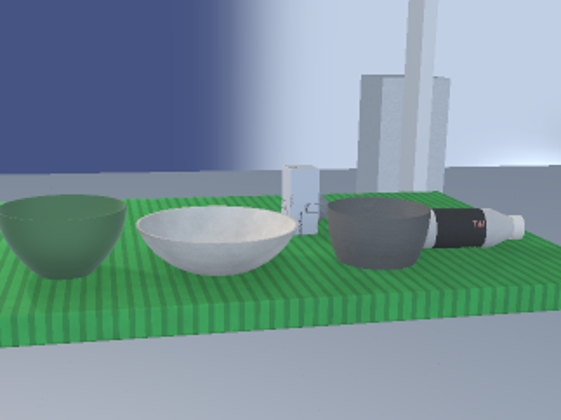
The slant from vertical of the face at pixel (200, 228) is 40°.
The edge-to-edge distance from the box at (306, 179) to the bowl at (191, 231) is 3 inches.
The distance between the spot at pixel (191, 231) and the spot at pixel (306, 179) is 7 inches.
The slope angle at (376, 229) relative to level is 85°.
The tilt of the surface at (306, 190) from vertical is 0°.
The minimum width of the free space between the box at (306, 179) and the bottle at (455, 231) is 5 inches.
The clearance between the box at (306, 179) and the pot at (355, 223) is 3 inches.
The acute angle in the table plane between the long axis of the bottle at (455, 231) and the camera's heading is 83°.
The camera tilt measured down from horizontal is 12°.
